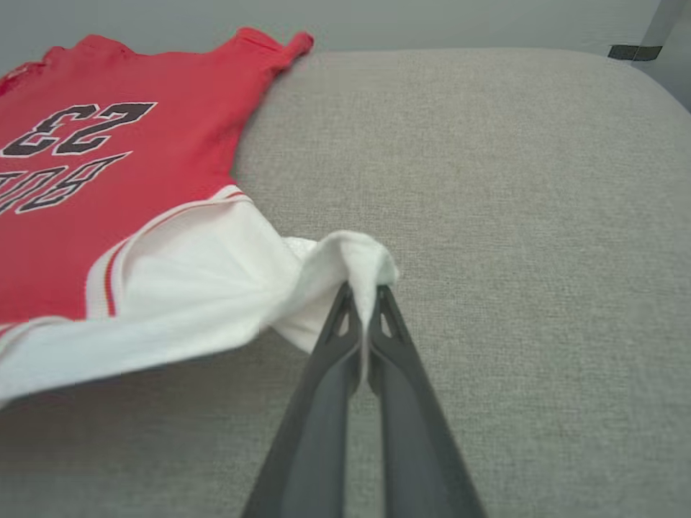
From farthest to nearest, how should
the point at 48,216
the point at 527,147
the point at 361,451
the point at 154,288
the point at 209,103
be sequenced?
1. the point at 209,103
2. the point at 527,147
3. the point at 48,216
4. the point at 154,288
5. the point at 361,451

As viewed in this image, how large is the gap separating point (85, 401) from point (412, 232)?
0.567 feet

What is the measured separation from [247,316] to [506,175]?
17.4cm

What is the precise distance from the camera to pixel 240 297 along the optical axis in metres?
0.149

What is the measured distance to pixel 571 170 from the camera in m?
0.218

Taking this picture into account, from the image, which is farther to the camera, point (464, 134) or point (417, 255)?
point (464, 134)

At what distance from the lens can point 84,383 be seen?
157mm

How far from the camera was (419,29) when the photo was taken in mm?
497

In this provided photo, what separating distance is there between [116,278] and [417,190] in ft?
0.540

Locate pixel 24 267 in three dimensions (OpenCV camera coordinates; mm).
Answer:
(-170, 5, 183)

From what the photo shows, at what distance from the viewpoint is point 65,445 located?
0.143 meters

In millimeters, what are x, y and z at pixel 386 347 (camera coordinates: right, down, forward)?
(9, 20, 79)

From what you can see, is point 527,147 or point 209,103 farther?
point 209,103

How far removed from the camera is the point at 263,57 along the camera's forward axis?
0.317 meters

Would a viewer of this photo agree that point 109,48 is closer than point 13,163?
No

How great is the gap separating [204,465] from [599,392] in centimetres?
15.9

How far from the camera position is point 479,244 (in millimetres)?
185

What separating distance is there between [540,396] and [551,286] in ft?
0.183

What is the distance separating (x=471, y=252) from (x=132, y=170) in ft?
0.693

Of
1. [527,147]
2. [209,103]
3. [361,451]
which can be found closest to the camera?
[361,451]

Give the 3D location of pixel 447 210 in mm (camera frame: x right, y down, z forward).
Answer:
(58, -28, 200)

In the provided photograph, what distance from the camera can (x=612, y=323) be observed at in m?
0.156

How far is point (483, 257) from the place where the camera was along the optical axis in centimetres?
18.0
